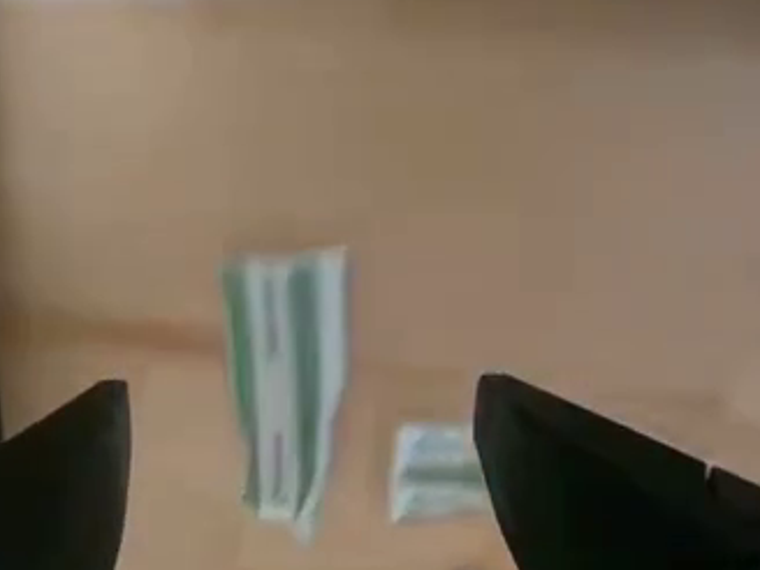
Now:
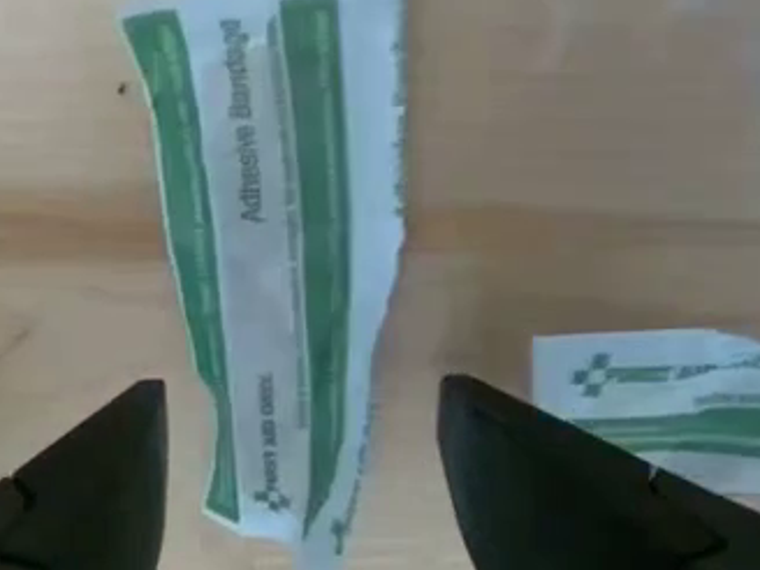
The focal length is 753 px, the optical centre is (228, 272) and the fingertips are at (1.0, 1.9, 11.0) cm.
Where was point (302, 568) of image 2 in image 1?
[287, 539]
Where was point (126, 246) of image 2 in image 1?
[206, 352]
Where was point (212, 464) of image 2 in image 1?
[245, 476]
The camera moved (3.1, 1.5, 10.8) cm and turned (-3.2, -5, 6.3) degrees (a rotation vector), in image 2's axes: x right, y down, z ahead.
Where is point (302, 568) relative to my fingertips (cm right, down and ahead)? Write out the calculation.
In image 1: (287, 539)
Lens distortion: small
With the camera's turn undone = (287, 539) rotated by (3.2, 5, -6.3) degrees = (379, 484)
Shift in y = 484 − 568 = -84 px
Pixels from centre = 484 − 272 = 212 px
Depth = (focal length × move down − pixels from centre × move ahead) / shift = (753 × 1.5 − 212 × 10.8) / (-84) = (1129.5 − 2289.6) / (-84) = -1160.1 / (-84) = 13.8 cm
Right of the camera = (x − centre x) × depth / focal length = (302 − 228) × 13.8 / 753 = 1.4 cm
Down from the camera = (y − centre y) × depth / focal length = (568 − 272) × 13.8 / 753 = 5.4 cm
From the fingertips = (right, down, depth) − fingertips = (1.4, 5.4, 13.8) − (1.0, 1.9, 11.0) = (0.4, 3.5, 2.8) cm
Would the fingertips close on that exact spot? no
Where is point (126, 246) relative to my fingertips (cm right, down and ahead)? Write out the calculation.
In image 1: (206, 352)
Lens distortion: small
With the camera's turn undone = (206, 352) rotated by (3.2, 5, -6.3) degrees = (278, 308)
Shift in x = 278 − 126 = 152 px
Pixels from centre = 278 − 228 = 50 px
Depth = (focal length × move right − pixels from centre × move ahead) / shift = (753 × 3.1 − 50 × 10.8) / 152 = (2334.3 − 540) / 152 = 1794.3 / 152 = 11.8 cm
Right of the camera = (x − centre x) × depth / focal length = (126 − 228) × 11.8 / 753 = -1.6 cm
Down from the camera = (y − centre y) × depth / focal length = (246 − 272) × 11.8 / 753 = -0.4 cm
From the fingertips = (right, down, depth) − fingertips = (-1.6, -0.4, 11.8) − (1.0, 1.9, 11.0) = (-2.6, -2.3, 0.8) cm
Would the fingertips close on that exact spot? no
